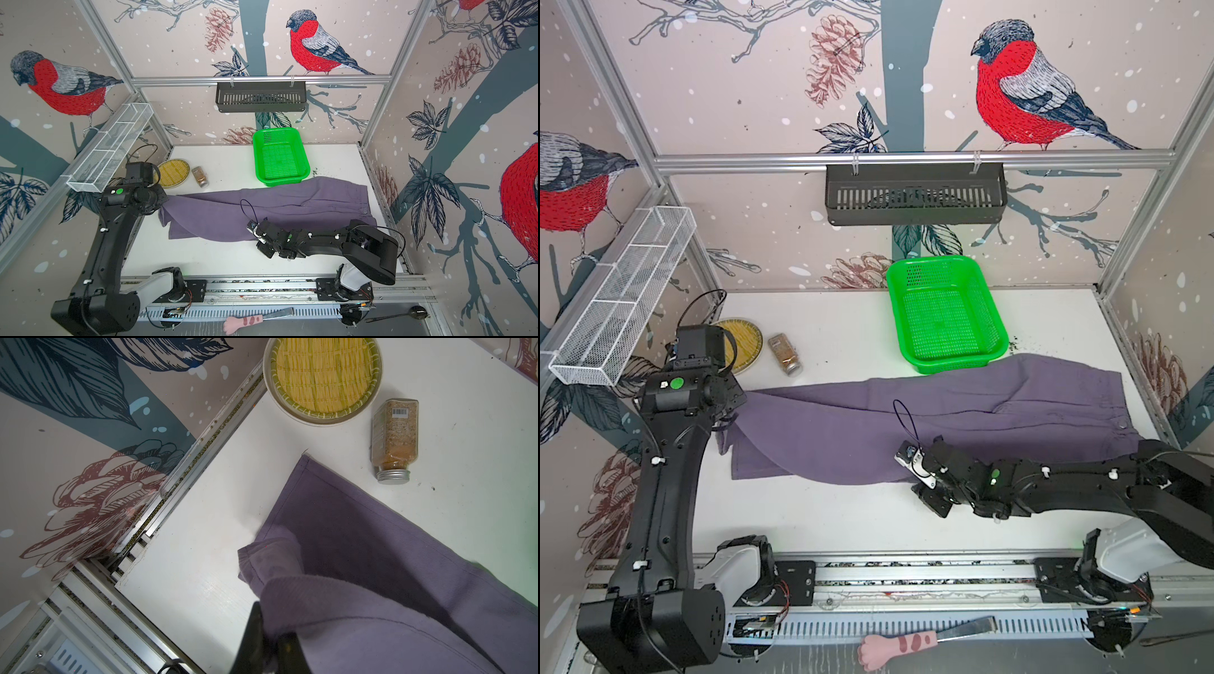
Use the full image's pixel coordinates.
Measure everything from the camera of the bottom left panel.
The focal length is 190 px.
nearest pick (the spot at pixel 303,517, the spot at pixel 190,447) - The spot at pixel 303,517.
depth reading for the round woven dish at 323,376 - 324 mm.
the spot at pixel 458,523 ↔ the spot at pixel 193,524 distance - 438 mm.
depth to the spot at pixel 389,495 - 316 mm.
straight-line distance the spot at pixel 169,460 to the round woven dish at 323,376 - 306 mm.
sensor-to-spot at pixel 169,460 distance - 346 mm.
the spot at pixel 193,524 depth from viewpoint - 315 mm.
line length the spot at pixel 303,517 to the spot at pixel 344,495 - 76 mm.
